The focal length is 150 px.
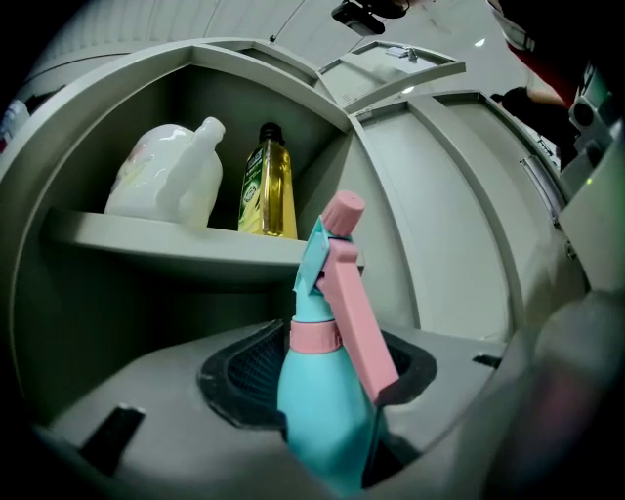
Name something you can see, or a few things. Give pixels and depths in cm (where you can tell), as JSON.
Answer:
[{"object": "white jug", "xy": [165, 175]}, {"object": "yellow oil bottle", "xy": [267, 185], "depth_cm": 12.8}, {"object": "teal spray bottle", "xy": [322, 391]}]

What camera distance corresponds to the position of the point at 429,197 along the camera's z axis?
12.6 cm

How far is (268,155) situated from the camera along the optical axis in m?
0.14

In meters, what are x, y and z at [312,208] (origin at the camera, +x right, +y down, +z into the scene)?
(-0.001, -0.078, 0.275)

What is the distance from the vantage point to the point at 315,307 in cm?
7.8

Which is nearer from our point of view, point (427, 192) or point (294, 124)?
point (427, 192)

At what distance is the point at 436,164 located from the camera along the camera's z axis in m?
0.12

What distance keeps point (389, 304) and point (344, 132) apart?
264 mm

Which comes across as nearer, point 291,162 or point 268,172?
point 268,172

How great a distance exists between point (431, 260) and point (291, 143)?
289mm

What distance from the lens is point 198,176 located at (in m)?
0.07

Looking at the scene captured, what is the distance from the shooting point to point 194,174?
70mm

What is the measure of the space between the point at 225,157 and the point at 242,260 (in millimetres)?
271

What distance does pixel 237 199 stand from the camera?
382 mm

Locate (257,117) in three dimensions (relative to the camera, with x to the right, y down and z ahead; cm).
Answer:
(-8.8, -21.0, 18.0)

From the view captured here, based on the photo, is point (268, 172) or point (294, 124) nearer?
point (268, 172)

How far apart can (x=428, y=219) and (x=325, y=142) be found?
0.24m

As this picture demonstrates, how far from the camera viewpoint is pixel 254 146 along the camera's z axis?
0.23 meters
